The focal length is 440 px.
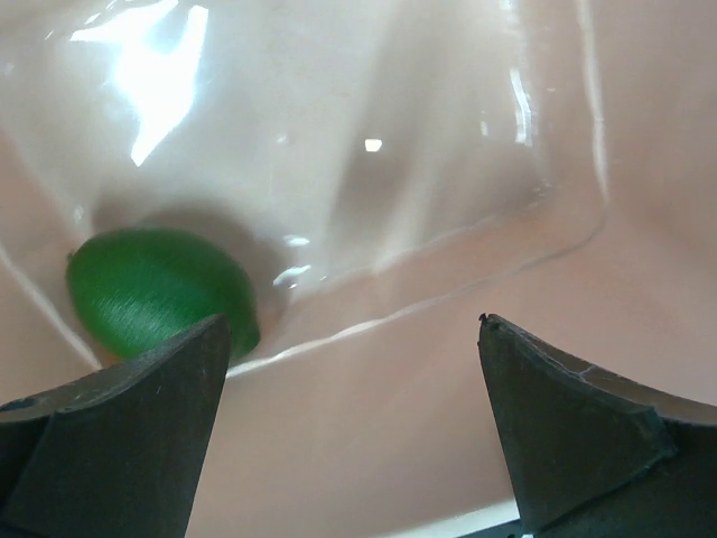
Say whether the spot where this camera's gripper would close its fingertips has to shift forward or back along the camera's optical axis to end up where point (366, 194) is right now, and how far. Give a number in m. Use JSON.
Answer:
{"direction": "forward", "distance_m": 0.081}

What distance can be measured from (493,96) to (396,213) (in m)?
0.075

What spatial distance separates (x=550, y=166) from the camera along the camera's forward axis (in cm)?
23.1

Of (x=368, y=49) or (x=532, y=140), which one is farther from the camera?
(x=532, y=140)

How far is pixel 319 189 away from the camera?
0.228m

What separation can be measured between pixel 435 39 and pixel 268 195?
11.0cm

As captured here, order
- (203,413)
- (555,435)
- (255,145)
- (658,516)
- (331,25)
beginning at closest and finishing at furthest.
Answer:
1. (658,516)
2. (555,435)
3. (203,413)
4. (331,25)
5. (255,145)

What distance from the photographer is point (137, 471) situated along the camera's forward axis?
0.287ft

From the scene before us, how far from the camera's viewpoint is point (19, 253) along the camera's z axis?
0.759ft

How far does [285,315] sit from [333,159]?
0.096 meters

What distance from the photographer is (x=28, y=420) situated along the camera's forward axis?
60mm

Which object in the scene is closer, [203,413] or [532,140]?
[203,413]

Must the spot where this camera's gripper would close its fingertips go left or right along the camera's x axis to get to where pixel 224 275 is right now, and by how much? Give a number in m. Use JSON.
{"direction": "left", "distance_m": 0.062}

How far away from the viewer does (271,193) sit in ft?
0.745

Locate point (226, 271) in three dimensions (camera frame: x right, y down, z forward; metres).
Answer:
(-0.063, 0.001, 0.209)

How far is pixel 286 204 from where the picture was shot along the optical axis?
23.0 centimetres

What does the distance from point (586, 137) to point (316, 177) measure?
0.465 feet

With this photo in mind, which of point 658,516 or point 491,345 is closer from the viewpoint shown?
point 658,516

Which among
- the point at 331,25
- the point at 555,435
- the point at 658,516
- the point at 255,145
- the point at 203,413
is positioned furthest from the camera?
the point at 255,145

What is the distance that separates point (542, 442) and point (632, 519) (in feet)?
0.095

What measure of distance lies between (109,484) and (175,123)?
176mm

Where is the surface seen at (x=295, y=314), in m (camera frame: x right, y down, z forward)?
(-0.037, 0.026, 0.258)

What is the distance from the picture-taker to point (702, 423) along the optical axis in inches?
2.28

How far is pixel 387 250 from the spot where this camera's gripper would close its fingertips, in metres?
0.102

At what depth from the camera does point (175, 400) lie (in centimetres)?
10.5

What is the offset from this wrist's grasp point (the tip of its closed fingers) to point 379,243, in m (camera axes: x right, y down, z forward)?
(0.013, -0.032, 0.094)

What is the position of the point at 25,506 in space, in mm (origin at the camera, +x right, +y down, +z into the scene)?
(-47, 33, 62)
